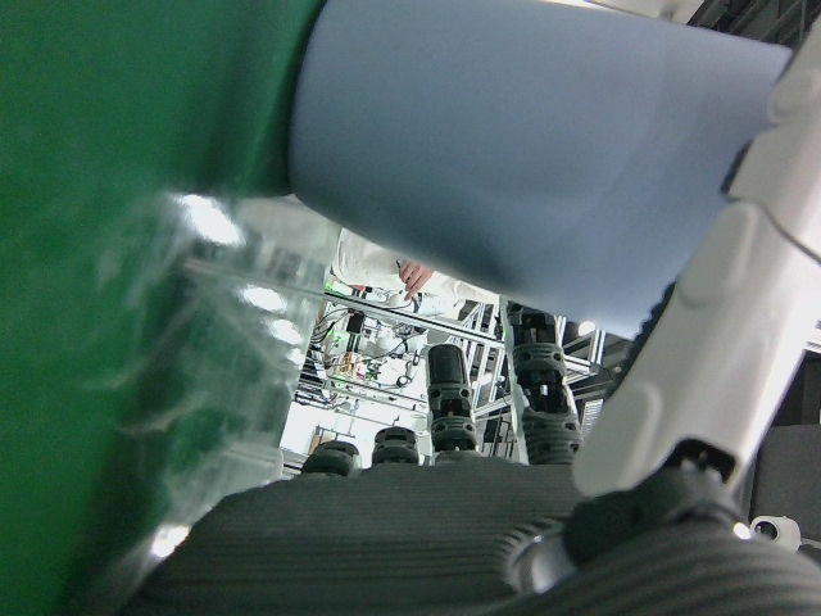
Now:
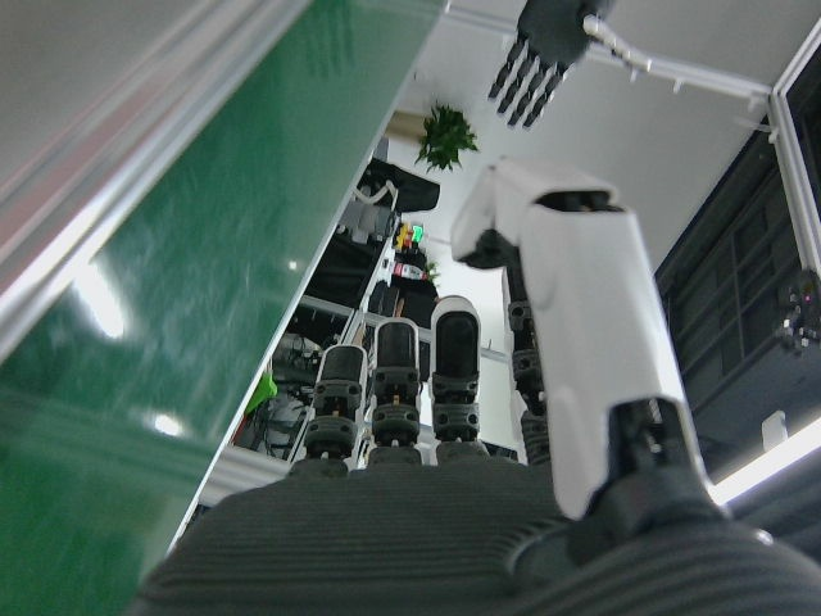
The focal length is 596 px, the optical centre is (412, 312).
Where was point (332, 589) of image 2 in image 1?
on the gripper
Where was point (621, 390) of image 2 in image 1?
moved
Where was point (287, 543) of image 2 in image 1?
on the gripper
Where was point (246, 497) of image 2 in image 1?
on the gripper
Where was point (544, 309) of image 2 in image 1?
moved
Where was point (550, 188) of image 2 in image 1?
moved
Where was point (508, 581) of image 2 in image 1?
on the gripper
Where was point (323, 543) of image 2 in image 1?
on the gripper
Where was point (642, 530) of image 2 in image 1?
on the gripper
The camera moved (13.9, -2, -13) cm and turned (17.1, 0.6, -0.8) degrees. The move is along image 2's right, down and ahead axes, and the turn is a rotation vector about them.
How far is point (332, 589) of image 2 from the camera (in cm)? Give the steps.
Match in image 1: it moves with the camera, so can't triangulate
Depth by eye: about 8.1 cm
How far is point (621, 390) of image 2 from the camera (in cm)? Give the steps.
Match in image 1: it moved, so can't triangulate
Depth by eye: about 10.1 cm
